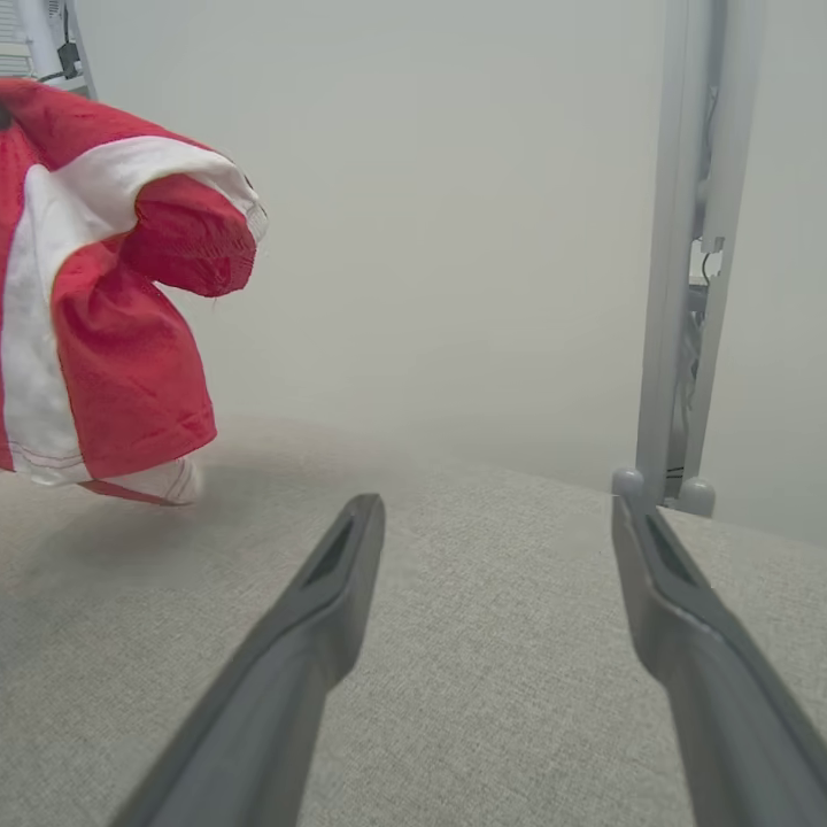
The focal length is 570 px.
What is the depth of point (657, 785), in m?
0.18
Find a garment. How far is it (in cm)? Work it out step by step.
Position in the image: (90, 208)
Edge pixels: (25, 474), (113, 109)
Size in the image = √((113 - 25)² + (474 - 109)²) = 375 px
Physical size ≈ 17.0 cm
Distance from the camera = focal length × physical size / size in the image = 570 × 17.0 / 375 = 25.8 cm
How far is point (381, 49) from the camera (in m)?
0.61
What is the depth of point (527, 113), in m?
0.56
